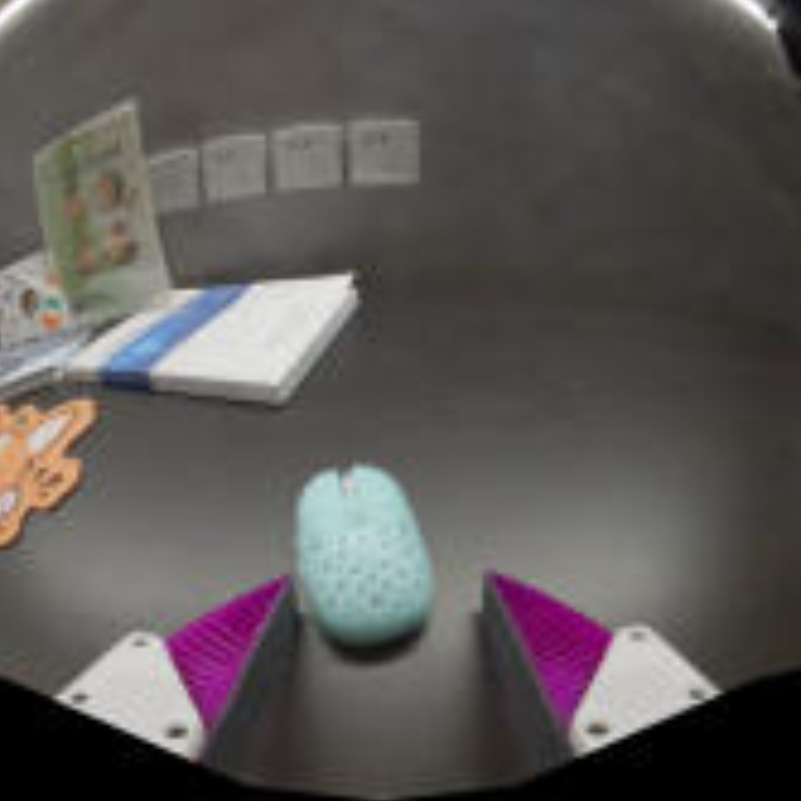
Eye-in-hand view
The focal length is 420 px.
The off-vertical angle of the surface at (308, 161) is 1°.
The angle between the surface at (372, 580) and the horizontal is 17°.
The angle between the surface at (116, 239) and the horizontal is 89°.
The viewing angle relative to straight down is 57°.
